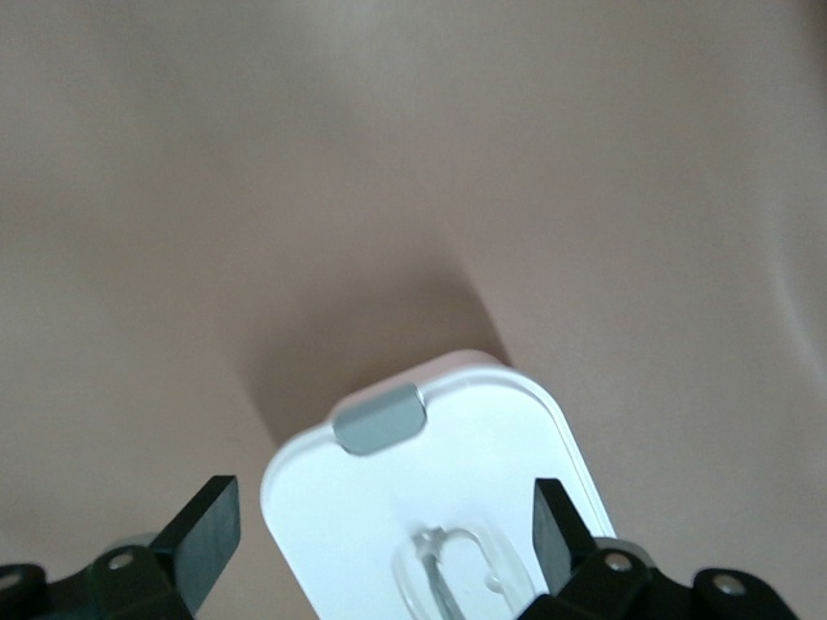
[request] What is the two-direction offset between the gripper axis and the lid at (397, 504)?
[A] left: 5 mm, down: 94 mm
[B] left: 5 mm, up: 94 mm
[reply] A
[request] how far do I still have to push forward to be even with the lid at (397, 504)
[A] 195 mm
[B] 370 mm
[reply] A
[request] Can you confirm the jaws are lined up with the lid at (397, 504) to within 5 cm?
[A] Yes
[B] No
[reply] B
